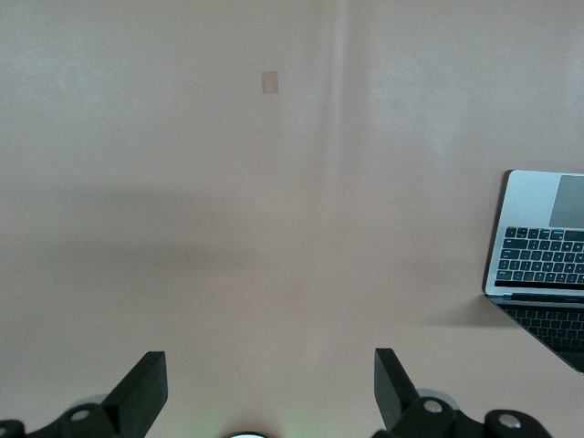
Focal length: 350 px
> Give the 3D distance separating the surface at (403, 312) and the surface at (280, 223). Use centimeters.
about 26.2 centimeters
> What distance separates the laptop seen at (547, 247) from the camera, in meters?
about 0.576 meters
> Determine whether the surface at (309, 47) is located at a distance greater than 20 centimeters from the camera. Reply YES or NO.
YES
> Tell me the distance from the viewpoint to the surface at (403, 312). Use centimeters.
about 60.1 centimeters
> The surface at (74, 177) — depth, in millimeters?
about 528 millimeters
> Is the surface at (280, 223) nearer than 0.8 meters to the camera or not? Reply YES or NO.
YES
